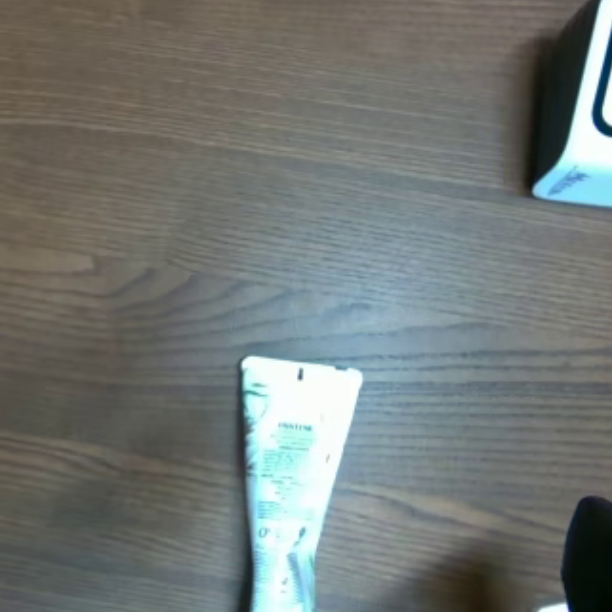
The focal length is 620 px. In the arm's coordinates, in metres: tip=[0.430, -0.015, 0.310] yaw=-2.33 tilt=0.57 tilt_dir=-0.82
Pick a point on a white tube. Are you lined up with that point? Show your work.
White tube: pixel (298, 395)
Going straight down, the gripper lands at: (212, 417)
Gap right in the picture ≈ 0.053 m
Gap up in the picture ≈ 0.015 m
Picture right, in the arm's axes = (cos(yaw), sin(yaw)) = (cos(-2.33), sin(-2.33)) = (-0.688, -0.725)
Picture up, in the arm's axes = (-sin(yaw), cos(yaw)) = (0.725, -0.688)
Move = gap right × picture right + gap up × picture up = 0.053 × (-0.688, -0.725) + 0.015 × (0.725, -0.688) = (-0.026, -0.049) m
Goal = tip + move = (0.430, -0.015) + (-0.026, -0.049) = (0.404, -0.064) m
Distance to move = √((-0.026)² + (-0.049)²) = 0.055 m
Lined up (within 0.02 m)? 0.055 ≥ 0.02, so no
